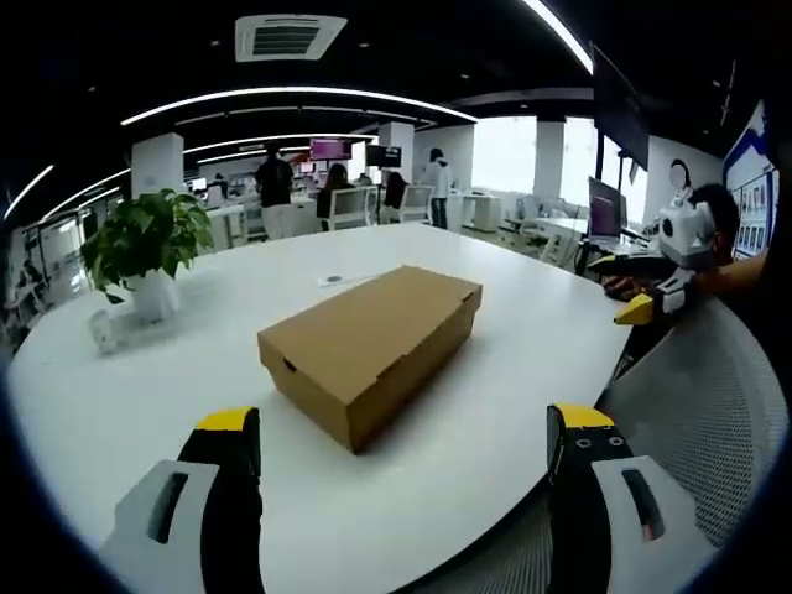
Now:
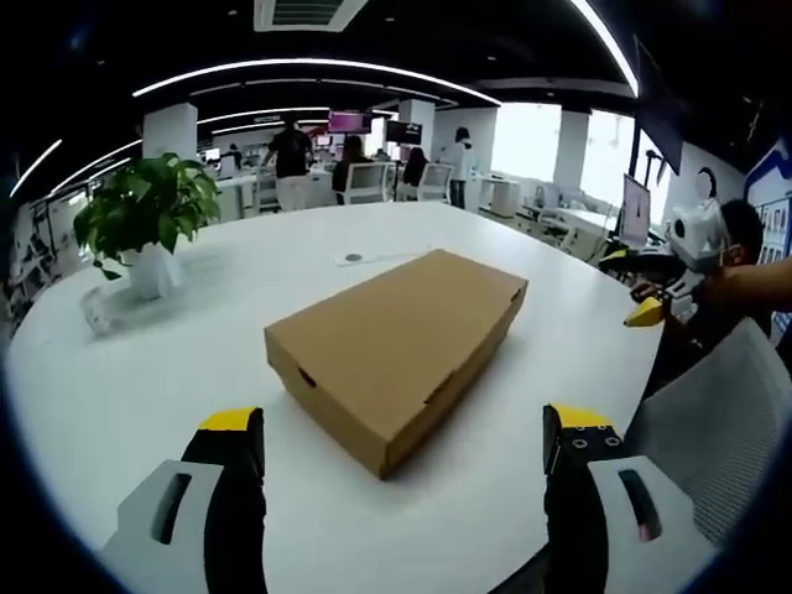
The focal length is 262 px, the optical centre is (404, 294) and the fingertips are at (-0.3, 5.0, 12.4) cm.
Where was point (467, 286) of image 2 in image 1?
[423, 293]
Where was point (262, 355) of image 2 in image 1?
[256, 358]
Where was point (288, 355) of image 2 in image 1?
[276, 351]
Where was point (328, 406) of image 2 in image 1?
[305, 387]
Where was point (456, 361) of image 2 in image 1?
[407, 349]
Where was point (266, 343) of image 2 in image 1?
[259, 346]
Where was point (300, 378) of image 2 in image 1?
[284, 367]
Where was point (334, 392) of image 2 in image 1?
[309, 372]
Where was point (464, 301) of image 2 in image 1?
[420, 304]
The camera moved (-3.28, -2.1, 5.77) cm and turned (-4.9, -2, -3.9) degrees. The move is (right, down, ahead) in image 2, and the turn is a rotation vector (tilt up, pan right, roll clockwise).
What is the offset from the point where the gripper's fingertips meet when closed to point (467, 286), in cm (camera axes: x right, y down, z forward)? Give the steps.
Match in image 1: (423, 293)
Lens distortion: small
Without the rotation = (423, 293) rotated by (4.9, 2, 3.9) degrees = (433, 272)
Shift in x = 433 − 467 = -34 px
Pixels from centre = 433 − 404 = 29 px
Depth = (focal length × move right − pixels from centre × move ahead) ÷ shift = (262 × (-3.28) − 29 × 5.77) ÷ (-34) = (-859.36 − 167.33) ÷ (-34) = -1026.69 ÷ (-34) = 30.2 cm
Right of the camera = (x − centre x) × depth ÷ focal length = (467 − 404) × 30.2 ÷ 262 = 7.3 cm
Down from the camera = (y − centre y) × depth ÷ focal length = (286 − 294) × 30.2 ÷ 262 = -0.9 cm
Offset = (right, down, depth) − fingertips = (7.3, -0.9, 30.2) − (-0.3, 5.0, 12.4) = (7.6, -5.9, 17.8) cm
Between the fingers? no
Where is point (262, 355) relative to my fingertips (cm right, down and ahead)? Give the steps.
Match in image 1: (256, 358)
Lens distortion: too large to triangulate
Estimated depth ≈ 30.2 cm
Right of the camera ≈ -18.7 cm
Down from the camera ≈ 8.0 cm
Offset = (right, down, depth) − fingertips = (-18.7, 8.0, 30.2) − (-0.3, 5.0, 12.4) = (-18.4, 3.0, 17.8) cm
Between the fingers? no
